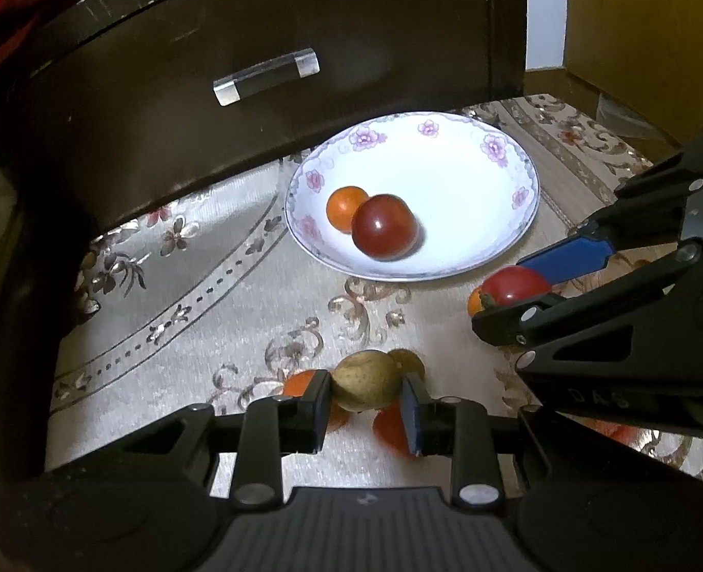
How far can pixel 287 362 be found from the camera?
22.3 centimetres

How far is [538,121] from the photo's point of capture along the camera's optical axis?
321mm

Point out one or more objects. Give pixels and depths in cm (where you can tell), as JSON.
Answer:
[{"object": "clear handle", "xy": [267, 76]}, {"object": "brownish-green round fruit", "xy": [364, 380], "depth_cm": 13.8}, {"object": "small orange fruit", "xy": [343, 208], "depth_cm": 24.9}, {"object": "white floral plate", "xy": [469, 252]}, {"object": "dark red tomato", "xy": [383, 227], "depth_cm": 22.1}, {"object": "patterned tablecloth", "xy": [197, 306], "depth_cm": 26.4}]

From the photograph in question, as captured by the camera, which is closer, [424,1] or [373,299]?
[373,299]

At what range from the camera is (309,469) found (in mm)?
181

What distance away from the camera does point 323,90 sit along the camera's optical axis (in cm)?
31.1

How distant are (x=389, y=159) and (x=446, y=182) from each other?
0.054 m

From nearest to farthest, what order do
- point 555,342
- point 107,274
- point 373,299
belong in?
1. point 555,342
2. point 373,299
3. point 107,274

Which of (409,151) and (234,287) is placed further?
(409,151)

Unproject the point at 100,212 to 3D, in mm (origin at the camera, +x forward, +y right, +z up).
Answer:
(323, -256, 75)

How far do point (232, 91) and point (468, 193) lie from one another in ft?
0.671

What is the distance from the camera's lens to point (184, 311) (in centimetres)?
26.3

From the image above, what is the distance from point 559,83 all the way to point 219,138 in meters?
0.866

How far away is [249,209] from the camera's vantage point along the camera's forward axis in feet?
1.029

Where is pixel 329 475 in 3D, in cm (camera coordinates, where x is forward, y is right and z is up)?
(17.8, -1.2, -9.6)

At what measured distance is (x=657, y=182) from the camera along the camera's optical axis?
0.356 ft

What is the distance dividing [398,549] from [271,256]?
0.249 m

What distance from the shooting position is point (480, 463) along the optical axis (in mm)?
68
